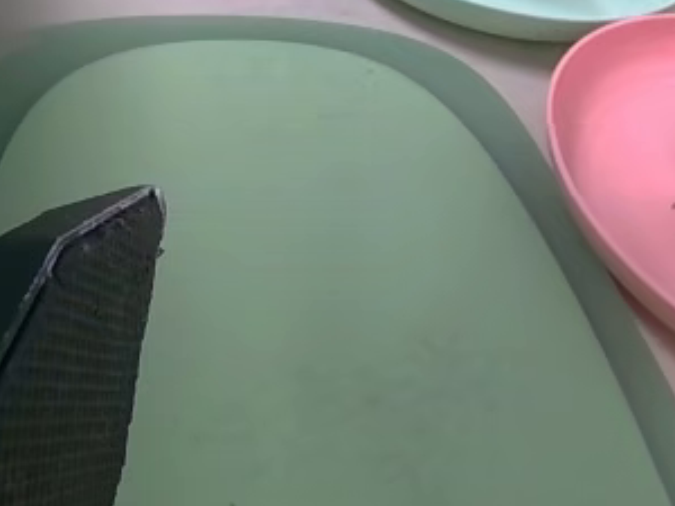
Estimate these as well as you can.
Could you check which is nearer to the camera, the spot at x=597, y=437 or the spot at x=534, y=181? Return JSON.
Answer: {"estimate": "spot at x=597, y=437"}
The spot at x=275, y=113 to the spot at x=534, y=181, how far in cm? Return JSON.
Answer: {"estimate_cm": 9.2}
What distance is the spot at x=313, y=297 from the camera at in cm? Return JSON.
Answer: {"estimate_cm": 25.6}
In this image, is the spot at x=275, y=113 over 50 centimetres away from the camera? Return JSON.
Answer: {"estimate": false}
